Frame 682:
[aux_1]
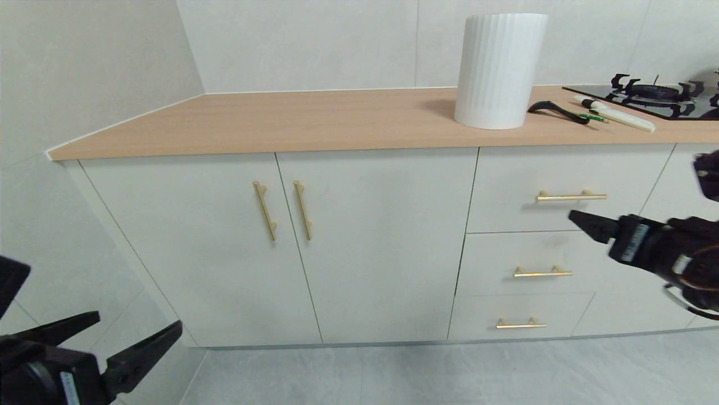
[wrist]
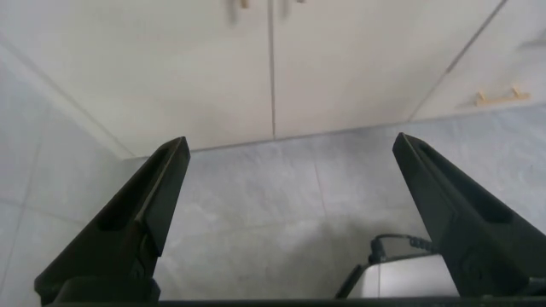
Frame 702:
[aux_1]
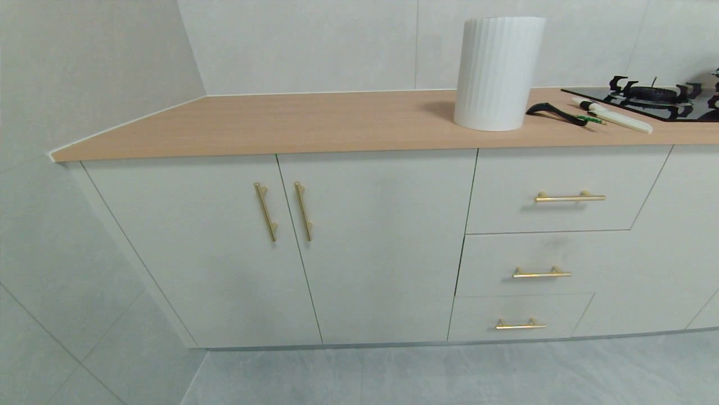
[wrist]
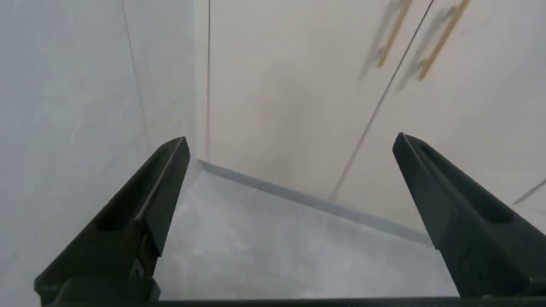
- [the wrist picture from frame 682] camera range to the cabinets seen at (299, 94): 59.1 cm
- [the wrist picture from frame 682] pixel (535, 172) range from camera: 84.8 cm
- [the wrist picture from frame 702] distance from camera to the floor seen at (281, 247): 80.8 cm
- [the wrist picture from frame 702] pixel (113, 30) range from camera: 37.0 cm
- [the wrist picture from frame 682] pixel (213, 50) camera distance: 45.3 cm
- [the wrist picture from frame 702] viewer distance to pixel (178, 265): 72.7 cm
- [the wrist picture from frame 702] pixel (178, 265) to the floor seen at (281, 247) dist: 28.8 cm
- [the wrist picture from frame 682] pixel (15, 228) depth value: 41.1 cm
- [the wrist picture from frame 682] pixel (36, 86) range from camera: 46.7 cm
